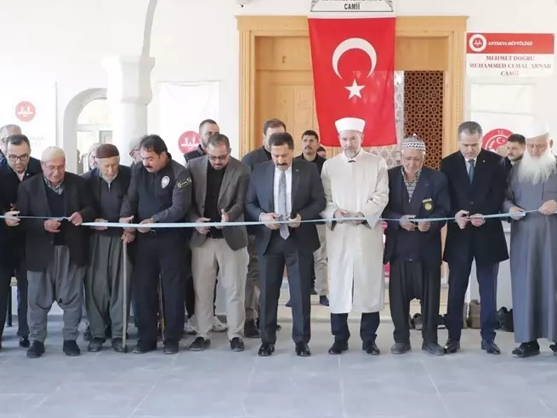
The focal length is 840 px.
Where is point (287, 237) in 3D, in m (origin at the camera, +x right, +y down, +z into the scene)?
(0.06, 0.20, 5.89)

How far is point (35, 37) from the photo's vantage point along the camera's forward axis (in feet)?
33.3

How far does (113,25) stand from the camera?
7.51 metres

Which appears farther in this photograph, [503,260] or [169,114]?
[169,114]

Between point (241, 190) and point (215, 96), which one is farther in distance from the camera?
point (215, 96)

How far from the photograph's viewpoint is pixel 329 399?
189 inches

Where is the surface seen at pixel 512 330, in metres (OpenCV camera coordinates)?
(1.94, 1.01, 6.93)

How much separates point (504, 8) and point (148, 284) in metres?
5.80

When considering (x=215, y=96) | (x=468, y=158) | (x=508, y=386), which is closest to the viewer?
(x=508, y=386)

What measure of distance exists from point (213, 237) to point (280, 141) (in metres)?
0.88

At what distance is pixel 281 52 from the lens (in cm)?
1013

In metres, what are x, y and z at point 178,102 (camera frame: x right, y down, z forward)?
(-1.18, -1.25, 10.00)

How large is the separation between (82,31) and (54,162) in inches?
182

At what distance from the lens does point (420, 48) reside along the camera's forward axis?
994 cm

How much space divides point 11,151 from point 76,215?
72cm

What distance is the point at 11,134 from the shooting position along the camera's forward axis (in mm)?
6506

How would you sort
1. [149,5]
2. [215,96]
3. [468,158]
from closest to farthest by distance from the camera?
[468,158] < [149,5] < [215,96]

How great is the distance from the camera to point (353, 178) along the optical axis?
236 inches

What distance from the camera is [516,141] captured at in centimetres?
608

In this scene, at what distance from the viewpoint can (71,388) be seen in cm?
513

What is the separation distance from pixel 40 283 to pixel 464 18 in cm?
598

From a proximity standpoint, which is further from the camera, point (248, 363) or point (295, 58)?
point (295, 58)

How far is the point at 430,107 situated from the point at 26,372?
6164mm
